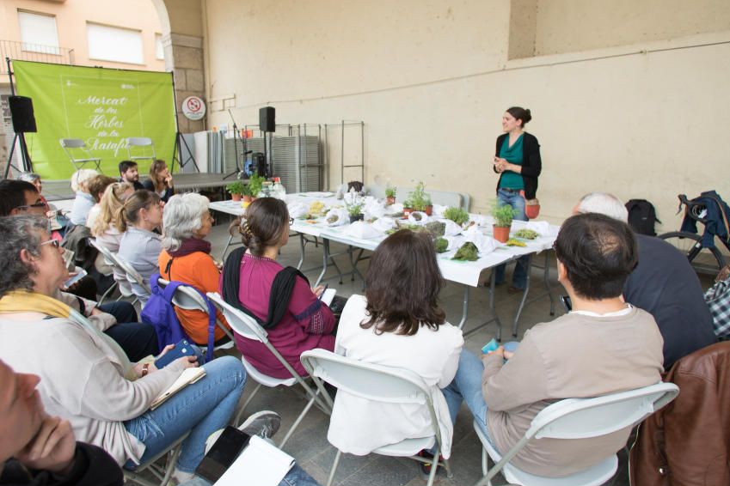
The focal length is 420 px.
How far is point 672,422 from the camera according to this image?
143cm

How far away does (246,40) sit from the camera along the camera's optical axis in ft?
29.9

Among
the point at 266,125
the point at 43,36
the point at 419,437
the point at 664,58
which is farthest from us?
the point at 43,36

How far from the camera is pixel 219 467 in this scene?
47.4 inches

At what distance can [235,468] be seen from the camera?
1.16 meters

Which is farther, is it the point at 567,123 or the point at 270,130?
the point at 270,130

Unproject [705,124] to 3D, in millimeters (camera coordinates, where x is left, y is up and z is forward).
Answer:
(-3261, 1136, 4026)

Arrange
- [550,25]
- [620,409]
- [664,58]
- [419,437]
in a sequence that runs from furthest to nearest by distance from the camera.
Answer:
[550,25] → [664,58] → [419,437] → [620,409]

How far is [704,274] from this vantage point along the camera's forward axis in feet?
14.2

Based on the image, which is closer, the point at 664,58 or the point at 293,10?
the point at 664,58

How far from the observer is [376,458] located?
6.39ft

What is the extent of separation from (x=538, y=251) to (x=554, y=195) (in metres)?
2.62

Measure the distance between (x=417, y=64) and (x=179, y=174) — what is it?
18.7 feet

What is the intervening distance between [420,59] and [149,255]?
4905 millimetres

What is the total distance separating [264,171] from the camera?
7.96 metres

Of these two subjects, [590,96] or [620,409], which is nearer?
[620,409]

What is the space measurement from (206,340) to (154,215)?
0.99 m

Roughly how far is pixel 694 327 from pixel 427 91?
517cm

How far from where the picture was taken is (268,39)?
8591mm

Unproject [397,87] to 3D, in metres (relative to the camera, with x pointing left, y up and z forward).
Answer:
(-0.51, 2.43, 6.47)

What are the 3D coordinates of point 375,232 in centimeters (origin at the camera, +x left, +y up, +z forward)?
(-8, 8, 312)

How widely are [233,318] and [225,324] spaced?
53cm

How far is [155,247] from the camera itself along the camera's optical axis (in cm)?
273
